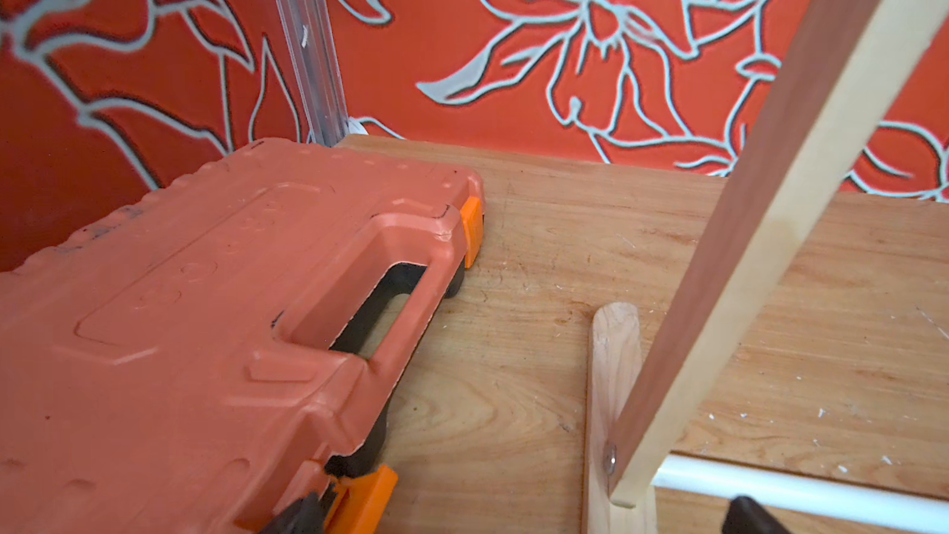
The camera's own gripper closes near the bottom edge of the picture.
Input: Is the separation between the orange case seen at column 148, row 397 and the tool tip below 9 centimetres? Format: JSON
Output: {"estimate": false}
